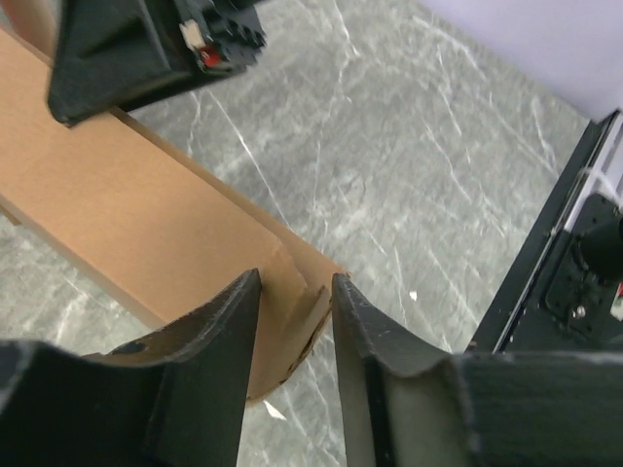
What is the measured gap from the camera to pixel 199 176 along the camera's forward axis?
185 mm

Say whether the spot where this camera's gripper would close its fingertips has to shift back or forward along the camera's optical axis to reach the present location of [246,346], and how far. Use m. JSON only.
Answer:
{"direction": "back", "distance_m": 0.029}

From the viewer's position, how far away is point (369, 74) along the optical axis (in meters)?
0.52

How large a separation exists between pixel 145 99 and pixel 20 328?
239mm

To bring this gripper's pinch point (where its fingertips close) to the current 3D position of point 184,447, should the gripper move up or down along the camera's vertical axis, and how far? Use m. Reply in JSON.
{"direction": "down", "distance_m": 0.021}

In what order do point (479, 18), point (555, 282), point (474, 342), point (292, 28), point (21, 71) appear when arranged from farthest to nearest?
point (479, 18), point (292, 28), point (555, 282), point (474, 342), point (21, 71)

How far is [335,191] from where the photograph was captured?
16.96 inches

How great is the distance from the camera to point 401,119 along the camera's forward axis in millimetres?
495

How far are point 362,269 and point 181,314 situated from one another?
0.850 ft

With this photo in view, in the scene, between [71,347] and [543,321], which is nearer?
[71,347]

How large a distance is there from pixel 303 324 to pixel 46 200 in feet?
0.43

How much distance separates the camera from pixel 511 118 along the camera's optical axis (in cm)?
53.7

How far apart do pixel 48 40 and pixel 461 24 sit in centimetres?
57.7

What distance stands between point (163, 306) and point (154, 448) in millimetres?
110

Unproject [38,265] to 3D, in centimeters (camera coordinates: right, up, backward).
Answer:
(-24.5, -2.6, -34.0)

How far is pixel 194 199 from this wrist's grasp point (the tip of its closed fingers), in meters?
0.07

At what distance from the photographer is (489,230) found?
0.45 metres

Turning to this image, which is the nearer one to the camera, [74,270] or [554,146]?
[74,270]

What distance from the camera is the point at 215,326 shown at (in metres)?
0.09

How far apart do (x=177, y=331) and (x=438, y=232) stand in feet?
1.28

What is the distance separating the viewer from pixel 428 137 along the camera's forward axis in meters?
0.49

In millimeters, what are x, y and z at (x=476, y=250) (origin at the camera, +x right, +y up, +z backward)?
(190, -17, -434)

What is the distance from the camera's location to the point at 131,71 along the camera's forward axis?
0.550 feet

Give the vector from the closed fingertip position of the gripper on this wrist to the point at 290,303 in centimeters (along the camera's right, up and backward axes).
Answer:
(-0.2, -1.1, -1.3)

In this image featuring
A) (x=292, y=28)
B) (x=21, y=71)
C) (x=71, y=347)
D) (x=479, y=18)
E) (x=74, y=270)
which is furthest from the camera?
(x=479, y=18)

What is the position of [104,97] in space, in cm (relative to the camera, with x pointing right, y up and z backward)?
(-9.5, 6.4, -17.5)
